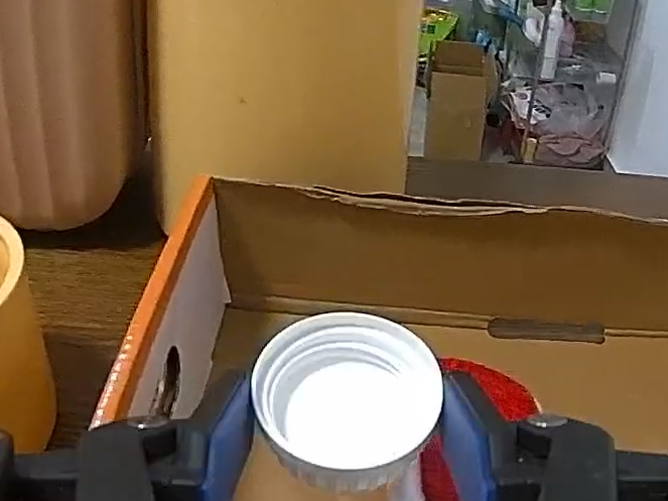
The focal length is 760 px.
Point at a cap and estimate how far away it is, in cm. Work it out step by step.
Position in the image: (349, 404)
Edge pixels: (263, 350), (424, 444)
Span in the image = sqrt((424 - 263)^2 + (444 - 350)^2) = 186 px
Actual span ≈ 3.7 cm
Depth = focal length * actual span / span in the image = 760 * 3.7 / 186 = 15.1 cm
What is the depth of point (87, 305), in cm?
34.3
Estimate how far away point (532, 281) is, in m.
0.334
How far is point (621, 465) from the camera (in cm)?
9.5
